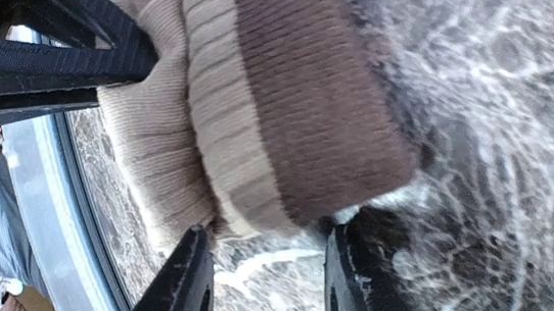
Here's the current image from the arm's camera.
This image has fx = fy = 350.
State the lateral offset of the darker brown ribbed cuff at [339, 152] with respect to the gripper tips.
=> right 1.5 centimeters
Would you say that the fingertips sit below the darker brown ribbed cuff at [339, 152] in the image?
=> yes
